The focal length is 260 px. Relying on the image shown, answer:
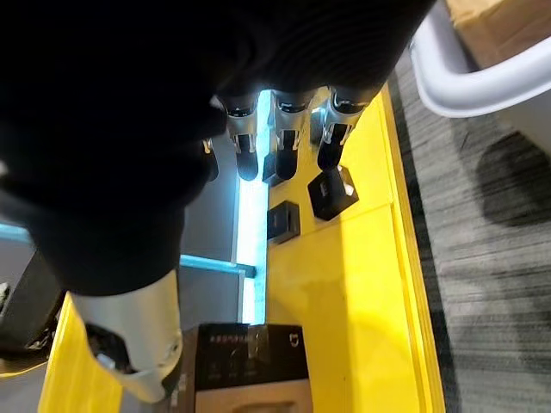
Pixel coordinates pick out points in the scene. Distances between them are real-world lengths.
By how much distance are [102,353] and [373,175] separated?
580 millimetres

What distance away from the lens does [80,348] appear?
0.236 metres

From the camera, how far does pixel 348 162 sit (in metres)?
0.620

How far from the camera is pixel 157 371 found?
9.8 cm

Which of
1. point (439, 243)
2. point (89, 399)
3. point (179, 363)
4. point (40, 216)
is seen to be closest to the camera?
point (40, 216)

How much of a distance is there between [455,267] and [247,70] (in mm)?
656

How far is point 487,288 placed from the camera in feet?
1.653

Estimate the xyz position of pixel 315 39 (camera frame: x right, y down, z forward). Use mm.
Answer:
(12, -44, 64)

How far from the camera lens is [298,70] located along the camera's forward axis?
0.075m

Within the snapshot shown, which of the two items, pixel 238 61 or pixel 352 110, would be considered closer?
pixel 238 61

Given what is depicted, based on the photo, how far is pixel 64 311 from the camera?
0.793ft

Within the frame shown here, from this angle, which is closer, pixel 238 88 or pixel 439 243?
pixel 238 88

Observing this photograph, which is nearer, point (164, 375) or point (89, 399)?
point (164, 375)

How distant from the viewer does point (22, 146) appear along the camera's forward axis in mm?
49

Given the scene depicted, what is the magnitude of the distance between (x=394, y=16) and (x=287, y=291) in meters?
0.669

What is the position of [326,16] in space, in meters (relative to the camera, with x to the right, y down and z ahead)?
(0.014, -0.046, 0.060)

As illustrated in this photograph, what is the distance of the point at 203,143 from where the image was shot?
68mm

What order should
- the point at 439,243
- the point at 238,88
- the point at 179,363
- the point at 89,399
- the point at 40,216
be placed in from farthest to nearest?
the point at 439,243, the point at 89,399, the point at 179,363, the point at 238,88, the point at 40,216

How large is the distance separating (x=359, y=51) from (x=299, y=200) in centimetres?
67.6

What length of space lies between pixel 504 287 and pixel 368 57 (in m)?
0.614

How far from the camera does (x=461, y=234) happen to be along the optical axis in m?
0.565

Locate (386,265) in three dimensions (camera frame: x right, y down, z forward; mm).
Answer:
(226, 95, 489)

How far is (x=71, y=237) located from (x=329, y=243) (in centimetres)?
58.2
